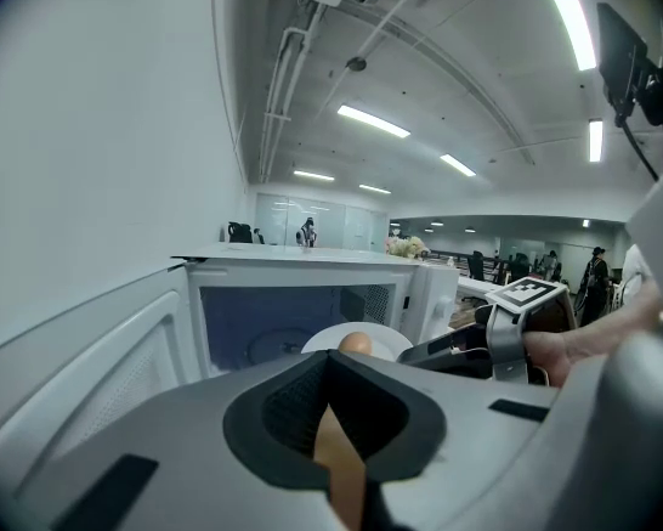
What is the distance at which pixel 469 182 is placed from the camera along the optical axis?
14.460ft

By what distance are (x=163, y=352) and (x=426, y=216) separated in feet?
20.154

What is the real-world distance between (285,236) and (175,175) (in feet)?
15.081

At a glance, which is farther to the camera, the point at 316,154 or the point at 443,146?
the point at 316,154

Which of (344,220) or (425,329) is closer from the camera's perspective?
(425,329)

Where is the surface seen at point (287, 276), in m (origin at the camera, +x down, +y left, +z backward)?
(0.013, 0.052, -0.210)

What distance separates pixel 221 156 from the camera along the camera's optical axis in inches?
55.08

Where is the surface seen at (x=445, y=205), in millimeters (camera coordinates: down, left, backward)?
(-1800, -3466, -4968)

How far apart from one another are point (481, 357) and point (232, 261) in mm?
265

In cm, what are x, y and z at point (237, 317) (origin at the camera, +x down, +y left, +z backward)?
(12.9, 23.0, -40.9)

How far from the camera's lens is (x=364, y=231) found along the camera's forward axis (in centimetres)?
562.9

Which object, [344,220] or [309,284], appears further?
[344,220]

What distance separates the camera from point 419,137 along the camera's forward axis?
3.341 metres

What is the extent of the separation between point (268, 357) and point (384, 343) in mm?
222

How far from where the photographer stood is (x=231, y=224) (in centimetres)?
182.9

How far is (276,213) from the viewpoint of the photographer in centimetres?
500.0

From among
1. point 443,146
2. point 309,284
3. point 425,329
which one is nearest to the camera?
point 309,284

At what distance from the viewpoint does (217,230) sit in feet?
5.495

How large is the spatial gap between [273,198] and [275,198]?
0.114ft

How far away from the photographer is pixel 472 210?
14.407ft

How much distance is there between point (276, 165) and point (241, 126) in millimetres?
3089

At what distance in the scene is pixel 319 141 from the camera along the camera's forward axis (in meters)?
4.064

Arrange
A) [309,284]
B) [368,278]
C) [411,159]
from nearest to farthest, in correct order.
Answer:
[309,284] → [368,278] → [411,159]
